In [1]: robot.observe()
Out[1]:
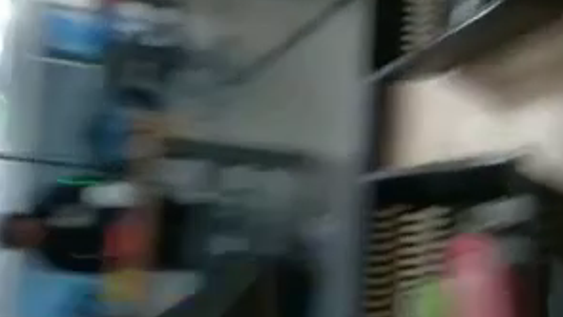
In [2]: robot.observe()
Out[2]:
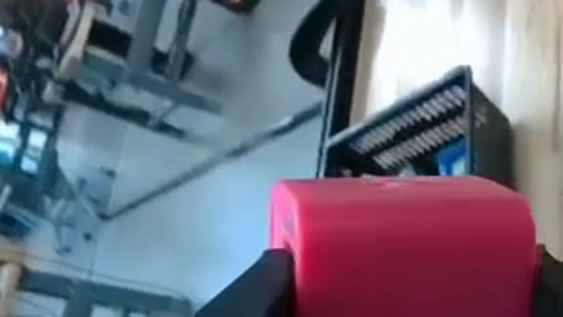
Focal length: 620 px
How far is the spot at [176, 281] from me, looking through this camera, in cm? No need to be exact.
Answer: 350cm
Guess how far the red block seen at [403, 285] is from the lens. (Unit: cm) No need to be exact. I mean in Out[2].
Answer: 9cm
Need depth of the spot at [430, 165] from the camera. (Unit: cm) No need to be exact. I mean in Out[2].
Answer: 45cm
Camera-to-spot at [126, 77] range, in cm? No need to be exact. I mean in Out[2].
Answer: 357cm
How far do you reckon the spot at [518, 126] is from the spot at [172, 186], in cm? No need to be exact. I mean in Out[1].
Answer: 301cm
